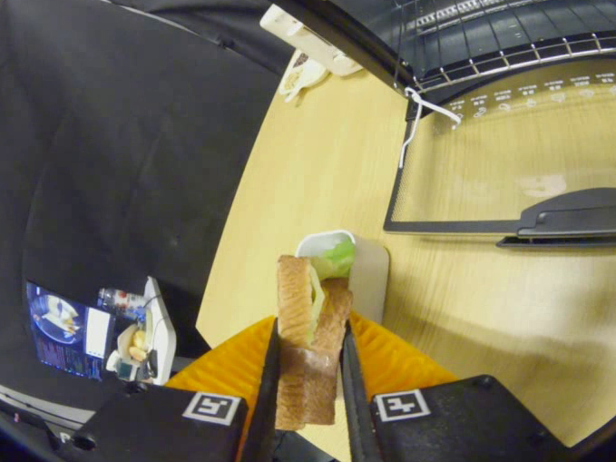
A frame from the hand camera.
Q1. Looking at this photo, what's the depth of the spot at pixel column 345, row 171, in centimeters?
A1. 30.6 centimeters

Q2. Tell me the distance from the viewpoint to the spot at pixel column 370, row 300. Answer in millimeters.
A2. 193 millimeters

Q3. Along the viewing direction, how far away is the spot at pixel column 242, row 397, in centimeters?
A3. 7.4 centimeters

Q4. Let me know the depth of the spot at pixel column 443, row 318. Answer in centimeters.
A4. 17.0 centimeters

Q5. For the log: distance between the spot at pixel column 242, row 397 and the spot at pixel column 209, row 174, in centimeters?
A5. 87.1 centimeters

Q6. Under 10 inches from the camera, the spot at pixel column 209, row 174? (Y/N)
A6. N

